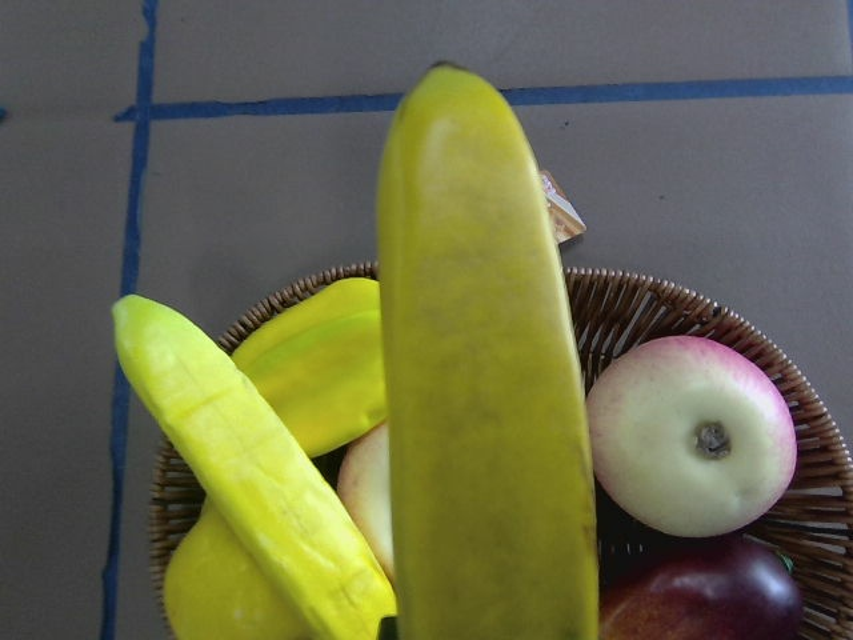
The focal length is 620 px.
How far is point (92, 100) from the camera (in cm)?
36.6
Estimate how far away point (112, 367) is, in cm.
34.2
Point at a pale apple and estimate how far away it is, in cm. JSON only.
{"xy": [695, 439], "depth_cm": 23.5}
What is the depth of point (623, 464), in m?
0.244
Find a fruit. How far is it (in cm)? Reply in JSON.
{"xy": [493, 507], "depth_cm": 8.2}
